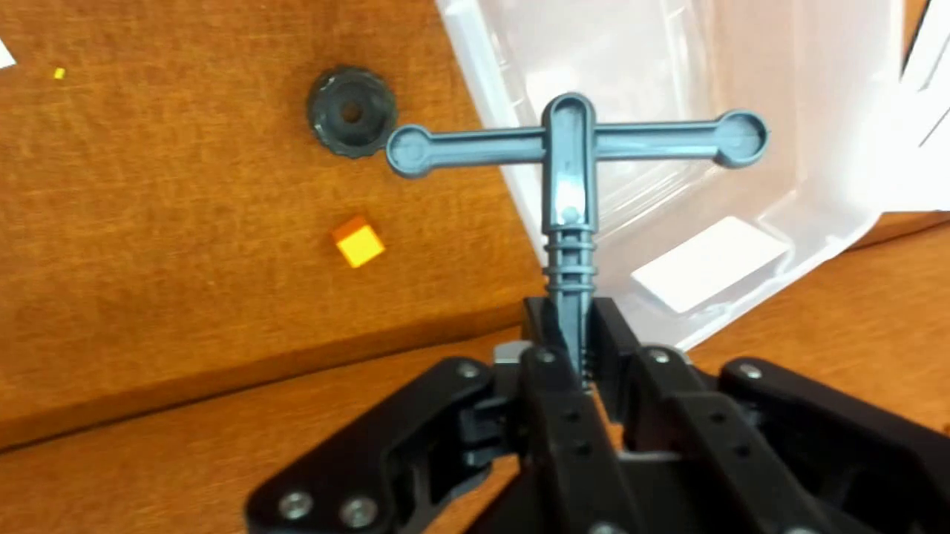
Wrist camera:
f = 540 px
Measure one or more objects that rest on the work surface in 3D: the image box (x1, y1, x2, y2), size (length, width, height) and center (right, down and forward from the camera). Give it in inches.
1. small yellow orange cube: [332, 217, 384, 268]; [1.1, 1.1, 0.9]; [-3.5, -0.8, 16.1] in
2. white paper: [632, 217, 788, 313]; [4.6, 1.1, 3.3]; [7.6, -0.5, 19.4] in

